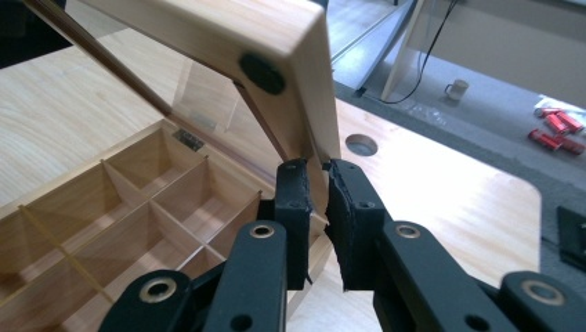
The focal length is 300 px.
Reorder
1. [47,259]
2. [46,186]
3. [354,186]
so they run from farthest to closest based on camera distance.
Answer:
[47,259]
[46,186]
[354,186]

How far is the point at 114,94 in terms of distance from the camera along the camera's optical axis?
18.58 inches

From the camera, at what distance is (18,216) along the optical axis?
0.245 metres

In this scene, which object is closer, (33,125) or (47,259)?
(47,259)

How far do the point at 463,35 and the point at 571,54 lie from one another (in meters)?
0.408

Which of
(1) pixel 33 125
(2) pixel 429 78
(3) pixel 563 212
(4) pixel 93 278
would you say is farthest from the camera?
(2) pixel 429 78

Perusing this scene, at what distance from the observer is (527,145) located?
161.5cm

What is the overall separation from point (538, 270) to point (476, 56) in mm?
1339

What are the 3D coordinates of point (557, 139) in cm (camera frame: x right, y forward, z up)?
(146.8, 164.3, 15.4)

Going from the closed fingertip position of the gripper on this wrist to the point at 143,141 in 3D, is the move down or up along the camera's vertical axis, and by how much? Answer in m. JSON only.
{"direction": "up", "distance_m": 0.035}

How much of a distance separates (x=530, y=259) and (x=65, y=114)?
0.639 meters

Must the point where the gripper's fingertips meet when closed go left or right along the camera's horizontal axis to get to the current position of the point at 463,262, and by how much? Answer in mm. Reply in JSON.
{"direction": "right", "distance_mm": 185}

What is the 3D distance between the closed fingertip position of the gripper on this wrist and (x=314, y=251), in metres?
0.147

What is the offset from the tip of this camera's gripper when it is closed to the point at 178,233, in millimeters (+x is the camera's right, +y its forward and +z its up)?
(-107, 148, -49)

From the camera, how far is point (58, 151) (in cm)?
38.2

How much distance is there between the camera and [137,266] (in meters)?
0.286

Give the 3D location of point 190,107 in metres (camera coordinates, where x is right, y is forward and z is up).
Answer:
(-0.109, 0.320, 0.064)

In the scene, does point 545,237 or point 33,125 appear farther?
point 545,237

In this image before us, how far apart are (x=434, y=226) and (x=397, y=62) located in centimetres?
144.3

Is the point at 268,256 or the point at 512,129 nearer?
the point at 268,256

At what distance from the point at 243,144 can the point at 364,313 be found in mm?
201

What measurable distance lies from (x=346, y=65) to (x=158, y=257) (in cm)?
194.4

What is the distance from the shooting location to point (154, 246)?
0.985 feet

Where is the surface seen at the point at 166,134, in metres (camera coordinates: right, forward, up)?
(-0.136, 0.325, 0.035)

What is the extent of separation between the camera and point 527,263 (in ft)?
1.125

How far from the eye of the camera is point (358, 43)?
89.11 inches

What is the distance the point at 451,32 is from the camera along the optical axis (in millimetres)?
1357
